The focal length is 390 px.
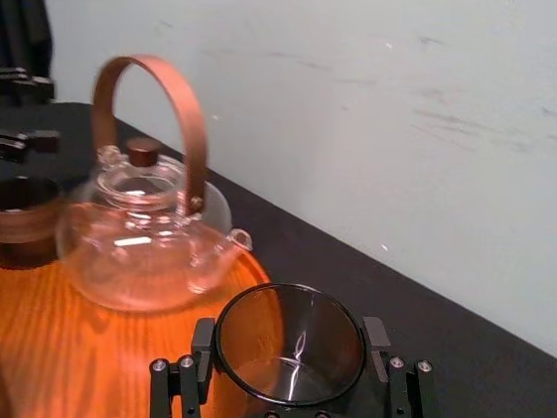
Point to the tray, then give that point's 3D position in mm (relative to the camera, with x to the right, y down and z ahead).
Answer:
(75, 347), at (-146, 100, 278)

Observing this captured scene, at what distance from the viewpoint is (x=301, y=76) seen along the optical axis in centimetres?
44.7

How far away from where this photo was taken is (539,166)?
1.030 feet

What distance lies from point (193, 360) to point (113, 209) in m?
0.18

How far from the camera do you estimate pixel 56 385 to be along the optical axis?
0.818 feet

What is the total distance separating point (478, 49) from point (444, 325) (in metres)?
0.24

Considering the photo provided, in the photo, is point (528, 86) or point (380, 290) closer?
point (528, 86)

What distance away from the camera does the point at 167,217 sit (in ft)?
0.97

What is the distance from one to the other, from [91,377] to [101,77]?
22.3cm

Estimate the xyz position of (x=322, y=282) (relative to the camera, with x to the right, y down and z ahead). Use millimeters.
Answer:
(43, 73, 387)

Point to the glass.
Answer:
(288, 342)

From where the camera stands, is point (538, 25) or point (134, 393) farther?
point (538, 25)

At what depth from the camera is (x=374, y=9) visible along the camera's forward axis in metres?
0.37

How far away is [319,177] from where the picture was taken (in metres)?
0.47

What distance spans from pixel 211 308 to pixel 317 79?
268 mm

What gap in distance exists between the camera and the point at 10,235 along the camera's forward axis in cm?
32.2

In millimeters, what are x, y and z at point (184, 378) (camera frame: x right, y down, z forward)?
(-36, 64, 147)

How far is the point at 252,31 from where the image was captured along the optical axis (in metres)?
0.48

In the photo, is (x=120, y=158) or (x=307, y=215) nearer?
(x=120, y=158)
